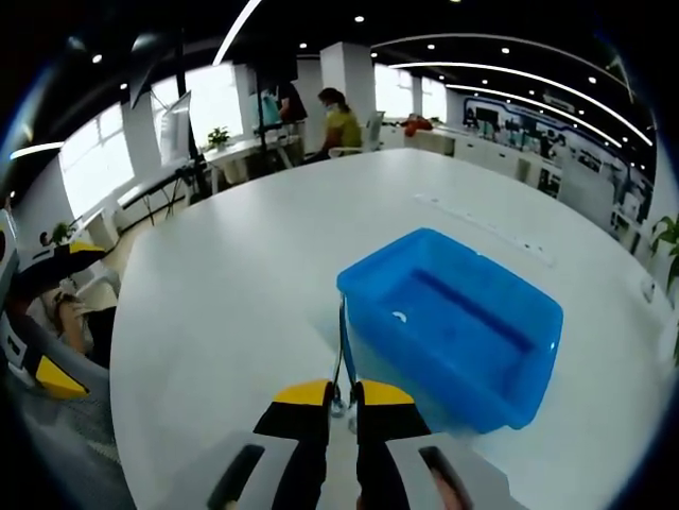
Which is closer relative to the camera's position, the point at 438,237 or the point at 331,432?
the point at 331,432

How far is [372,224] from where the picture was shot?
33.7 cm

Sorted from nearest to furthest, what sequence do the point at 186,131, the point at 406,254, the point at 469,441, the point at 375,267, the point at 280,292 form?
the point at 469,441 < the point at 375,267 < the point at 406,254 < the point at 280,292 < the point at 186,131

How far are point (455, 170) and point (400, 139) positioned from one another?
8.091ft

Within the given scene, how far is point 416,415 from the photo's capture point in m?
0.066

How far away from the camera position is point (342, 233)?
1.059 feet

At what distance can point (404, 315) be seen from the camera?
20.0 cm

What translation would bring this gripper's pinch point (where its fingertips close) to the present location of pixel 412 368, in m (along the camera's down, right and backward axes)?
(0.006, 0.045, -0.017)

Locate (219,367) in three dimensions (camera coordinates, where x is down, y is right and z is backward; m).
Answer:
(0.084, -0.109, -0.165)

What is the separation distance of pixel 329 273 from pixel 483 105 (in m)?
6.592

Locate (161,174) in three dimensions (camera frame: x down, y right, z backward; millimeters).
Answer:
(-298, -551, -470)

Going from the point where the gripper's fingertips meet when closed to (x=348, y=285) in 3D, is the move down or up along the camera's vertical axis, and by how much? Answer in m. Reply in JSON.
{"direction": "up", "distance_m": 0.052}

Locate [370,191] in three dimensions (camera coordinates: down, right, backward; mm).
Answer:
(-170, 60, -451)

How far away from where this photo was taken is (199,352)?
0.175m

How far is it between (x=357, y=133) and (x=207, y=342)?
1.993 m

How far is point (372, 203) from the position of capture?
401mm

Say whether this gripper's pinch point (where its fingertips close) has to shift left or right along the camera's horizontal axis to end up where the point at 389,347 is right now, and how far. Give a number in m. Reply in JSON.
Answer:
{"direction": "right", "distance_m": 0.031}

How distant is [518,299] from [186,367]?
315 mm

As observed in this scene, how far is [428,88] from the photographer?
13.807ft

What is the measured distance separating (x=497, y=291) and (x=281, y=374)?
0.204 m

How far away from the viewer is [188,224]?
1.357 feet

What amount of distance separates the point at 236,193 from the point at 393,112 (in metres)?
5.614

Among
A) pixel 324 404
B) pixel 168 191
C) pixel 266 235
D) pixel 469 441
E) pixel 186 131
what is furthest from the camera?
pixel 168 191

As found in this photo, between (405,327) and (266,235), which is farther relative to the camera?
(266,235)

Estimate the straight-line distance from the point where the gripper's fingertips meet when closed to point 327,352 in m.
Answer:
0.055

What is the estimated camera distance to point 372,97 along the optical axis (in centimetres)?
373.2

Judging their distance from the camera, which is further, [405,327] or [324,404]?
[405,327]
